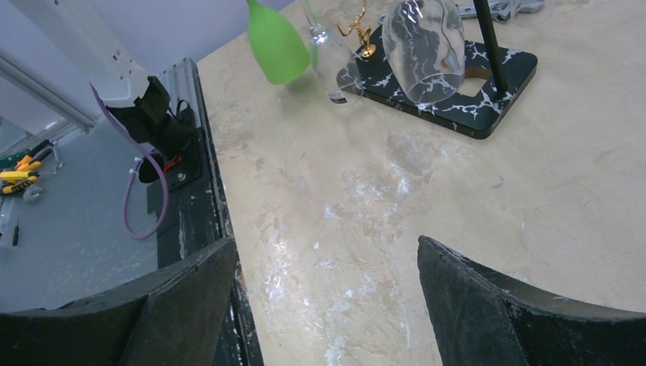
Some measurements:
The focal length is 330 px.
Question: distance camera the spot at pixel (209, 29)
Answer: I'd estimate 76.9 cm.

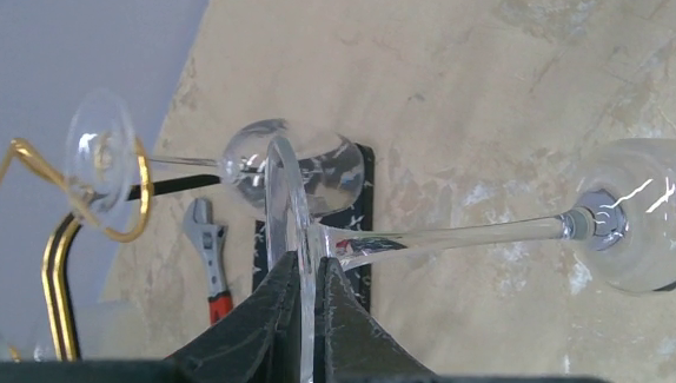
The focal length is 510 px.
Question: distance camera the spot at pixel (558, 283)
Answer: I'd estimate 38.6 cm.

